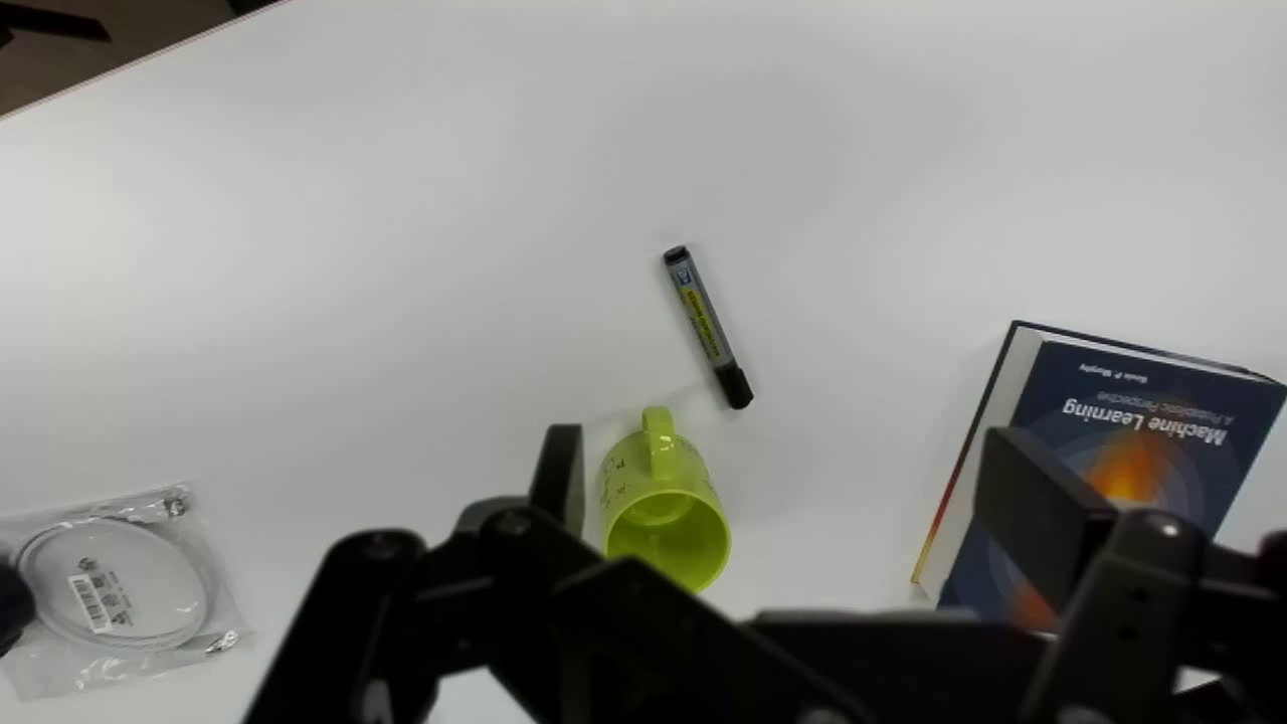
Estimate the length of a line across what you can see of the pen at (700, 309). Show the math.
Actual size ~ 12.9 cm
Opposite edges: (673, 249), (744, 407)
Size in pixels = sqrt((744 - 673)**2 + (407 - 249)**2) = 173 px
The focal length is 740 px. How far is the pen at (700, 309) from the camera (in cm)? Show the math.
Distance from the camera = focal length * actual size / size in pixels = 740 * 12.9 / 173 = 55.2 cm
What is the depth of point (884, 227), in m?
0.522
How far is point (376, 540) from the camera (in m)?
0.107
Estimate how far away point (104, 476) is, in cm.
53.3
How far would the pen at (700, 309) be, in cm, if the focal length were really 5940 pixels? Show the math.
Distance from the camera = focal length * actual size / size in pixels = 5940 * 12.9 / 173 = 442.9 cm
